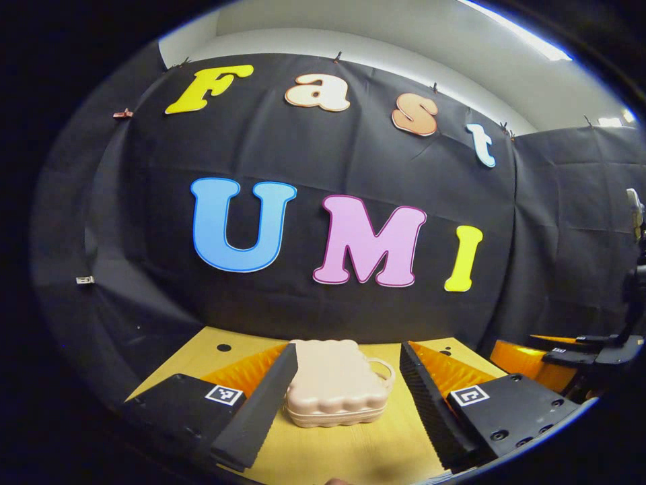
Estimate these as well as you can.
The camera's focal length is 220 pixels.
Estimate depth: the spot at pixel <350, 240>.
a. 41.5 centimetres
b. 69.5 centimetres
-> b
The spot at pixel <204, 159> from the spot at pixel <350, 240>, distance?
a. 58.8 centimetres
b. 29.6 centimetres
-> a
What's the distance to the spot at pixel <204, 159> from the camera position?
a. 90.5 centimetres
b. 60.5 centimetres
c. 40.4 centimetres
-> b
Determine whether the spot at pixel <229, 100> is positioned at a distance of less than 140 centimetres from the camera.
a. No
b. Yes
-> b
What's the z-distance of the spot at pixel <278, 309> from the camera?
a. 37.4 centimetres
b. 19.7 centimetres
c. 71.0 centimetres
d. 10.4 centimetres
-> c
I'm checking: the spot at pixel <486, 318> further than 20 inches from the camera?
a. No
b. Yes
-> b
